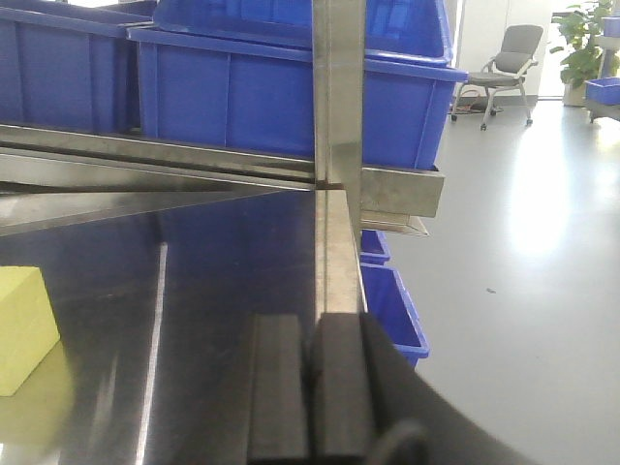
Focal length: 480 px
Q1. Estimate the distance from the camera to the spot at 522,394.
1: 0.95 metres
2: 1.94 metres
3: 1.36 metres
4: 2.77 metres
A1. 3

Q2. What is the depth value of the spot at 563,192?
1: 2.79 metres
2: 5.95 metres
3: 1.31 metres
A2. 1

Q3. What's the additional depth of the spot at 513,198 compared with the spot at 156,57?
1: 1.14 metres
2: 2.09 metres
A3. 2

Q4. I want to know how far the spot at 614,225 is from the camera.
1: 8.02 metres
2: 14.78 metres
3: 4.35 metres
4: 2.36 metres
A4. 4

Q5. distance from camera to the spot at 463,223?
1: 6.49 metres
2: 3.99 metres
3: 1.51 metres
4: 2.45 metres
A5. 4

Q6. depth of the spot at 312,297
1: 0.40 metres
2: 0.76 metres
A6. 1

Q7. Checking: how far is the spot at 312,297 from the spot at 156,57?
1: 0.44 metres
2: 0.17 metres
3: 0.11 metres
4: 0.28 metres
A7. 1

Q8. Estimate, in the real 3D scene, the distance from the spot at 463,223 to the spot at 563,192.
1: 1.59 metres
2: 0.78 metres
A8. 2

